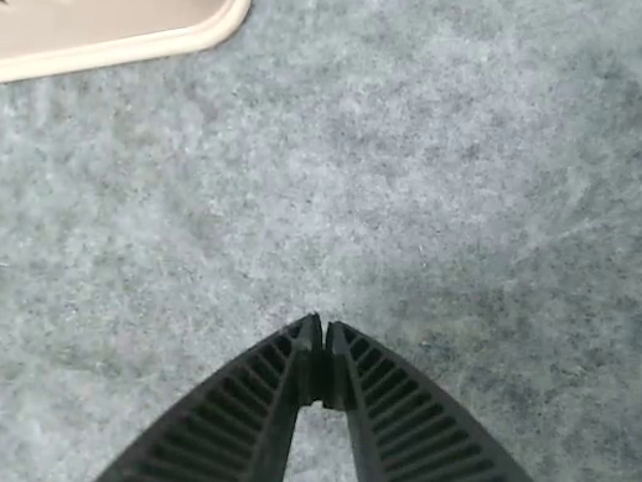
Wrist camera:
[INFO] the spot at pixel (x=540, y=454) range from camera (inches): 5.1
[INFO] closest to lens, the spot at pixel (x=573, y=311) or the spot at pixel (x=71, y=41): spot at pixel (x=573, y=311)
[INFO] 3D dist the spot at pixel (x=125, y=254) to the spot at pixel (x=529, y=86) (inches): 4.9
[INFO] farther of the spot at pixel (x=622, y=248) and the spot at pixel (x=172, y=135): spot at pixel (x=172, y=135)
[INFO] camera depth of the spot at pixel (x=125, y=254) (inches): 6.5
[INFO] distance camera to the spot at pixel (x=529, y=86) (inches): 5.9
